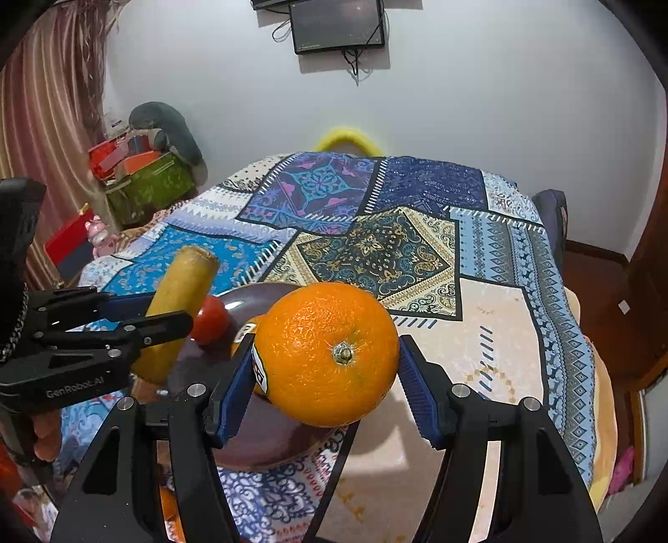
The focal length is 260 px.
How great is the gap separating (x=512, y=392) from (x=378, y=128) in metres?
1.193

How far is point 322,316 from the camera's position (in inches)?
3.50

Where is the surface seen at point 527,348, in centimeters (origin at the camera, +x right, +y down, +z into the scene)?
(19.8, 7.0, 18.9)

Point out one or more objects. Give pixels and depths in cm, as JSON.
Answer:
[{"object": "grey cushion", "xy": [166, 128], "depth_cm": 109.4}, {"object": "banana", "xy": [180, 301], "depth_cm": 15.6}, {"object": "tomato", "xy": [211, 322], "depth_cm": 22.4}]

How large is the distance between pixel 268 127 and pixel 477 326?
133.6 cm

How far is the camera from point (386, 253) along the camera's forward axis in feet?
1.038

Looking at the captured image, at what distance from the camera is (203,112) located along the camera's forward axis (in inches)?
45.12

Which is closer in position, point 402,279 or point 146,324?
point 146,324

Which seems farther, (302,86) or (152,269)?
(302,86)

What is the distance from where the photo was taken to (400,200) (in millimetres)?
380

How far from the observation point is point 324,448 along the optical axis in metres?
0.162

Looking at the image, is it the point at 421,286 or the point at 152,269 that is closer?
the point at 421,286

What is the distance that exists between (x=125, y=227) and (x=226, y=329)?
160.0 cm

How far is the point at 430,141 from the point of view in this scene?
1020 millimetres

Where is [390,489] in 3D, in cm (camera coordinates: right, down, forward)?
(4.6, 15.3, 13.4)

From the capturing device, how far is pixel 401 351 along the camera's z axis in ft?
0.321

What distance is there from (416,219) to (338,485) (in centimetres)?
33.4

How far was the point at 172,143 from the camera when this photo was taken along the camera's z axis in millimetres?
1170
